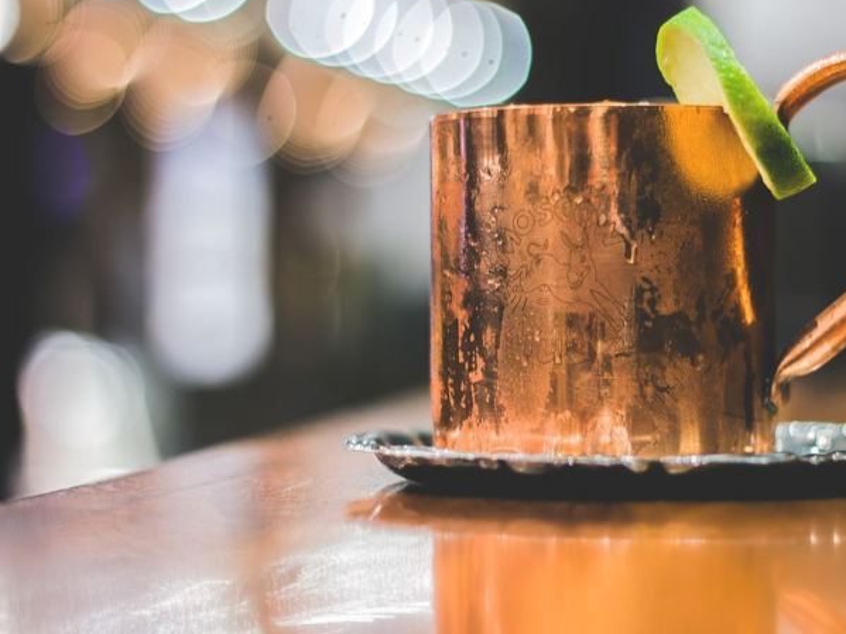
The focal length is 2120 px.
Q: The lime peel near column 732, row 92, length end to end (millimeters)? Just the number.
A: 54
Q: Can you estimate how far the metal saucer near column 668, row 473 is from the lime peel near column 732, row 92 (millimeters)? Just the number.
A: 98
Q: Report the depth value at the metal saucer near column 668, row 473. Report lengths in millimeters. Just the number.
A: 494
